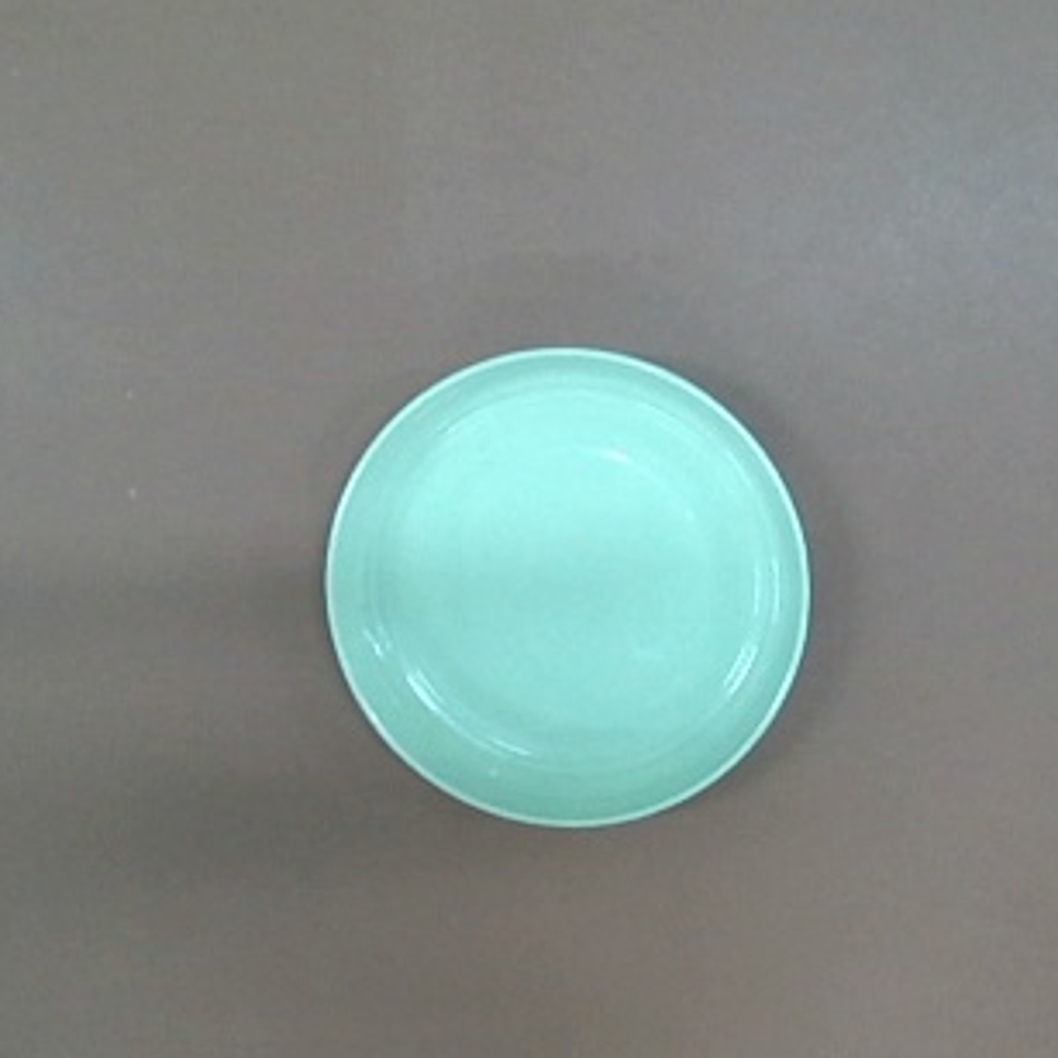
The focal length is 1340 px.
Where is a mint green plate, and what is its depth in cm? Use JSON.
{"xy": [570, 587], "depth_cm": 56.8}
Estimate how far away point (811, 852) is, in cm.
59.3
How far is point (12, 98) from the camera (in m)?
0.535
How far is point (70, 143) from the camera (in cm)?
53.8
